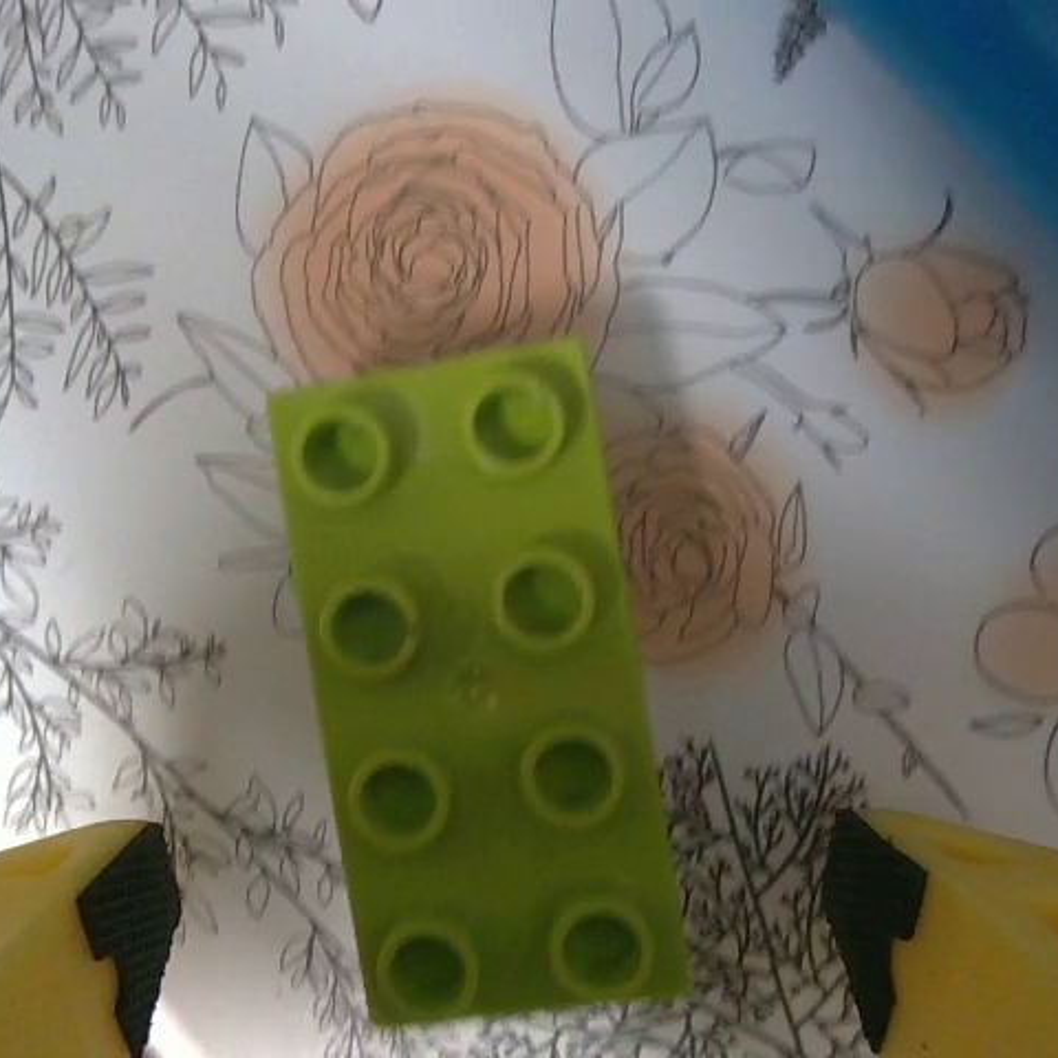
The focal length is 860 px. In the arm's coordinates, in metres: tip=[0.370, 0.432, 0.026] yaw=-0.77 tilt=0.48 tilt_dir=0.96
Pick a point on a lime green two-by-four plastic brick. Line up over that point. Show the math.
Lime green two-by-four plastic brick: pixel (472, 684)
Spot straight below the gripper: (500, 856)
Gap right in the image ≈ -0.001 m
Gap up in the image ≈ 0.020 m
Image right, in the arm's axes = (cos(yaw), sin(yaw)) = (cos(-0.77), sin(-0.77)) = (0.718, -0.696)
Image up, in the arm's axes = (-sin(yaw), cos(yaw)) = (0.696, 0.718)
Move = gap right × image right + gap up × image up = -0.001 × (0.718, -0.696) + 0.020 × (0.696, 0.718) = (0.013, 0.015) m
Target = tip + move = (0.370, 0.432) + (0.013, 0.015) = (0.383, 0.447) m
Length of the move = √(0.013² + 0.015²) = 0.01985 m
Already lined up (within 0.02 m)? 0.01985 < 0.02, so yes
